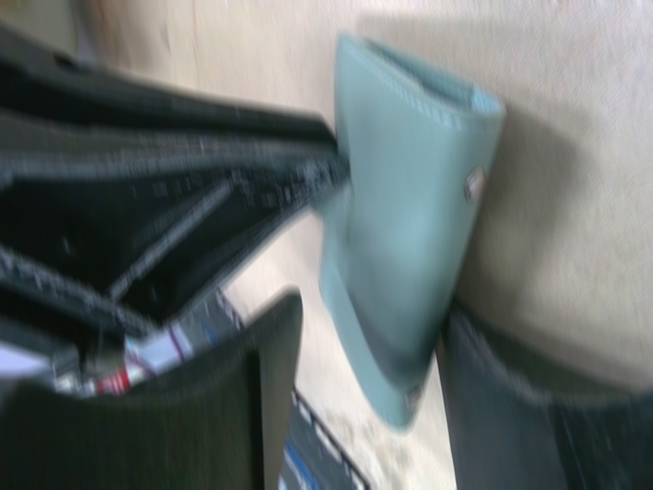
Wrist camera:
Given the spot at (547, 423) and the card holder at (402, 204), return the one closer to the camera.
spot at (547, 423)
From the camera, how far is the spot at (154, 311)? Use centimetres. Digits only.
14.7
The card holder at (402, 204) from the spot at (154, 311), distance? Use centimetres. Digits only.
8.8
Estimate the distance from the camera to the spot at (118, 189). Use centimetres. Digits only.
12.5
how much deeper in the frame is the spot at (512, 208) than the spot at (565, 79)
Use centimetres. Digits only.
2.1
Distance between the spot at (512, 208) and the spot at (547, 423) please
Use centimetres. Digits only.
7.4
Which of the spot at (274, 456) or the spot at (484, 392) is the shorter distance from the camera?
spot at (484, 392)
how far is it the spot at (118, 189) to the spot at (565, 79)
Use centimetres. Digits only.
11.6
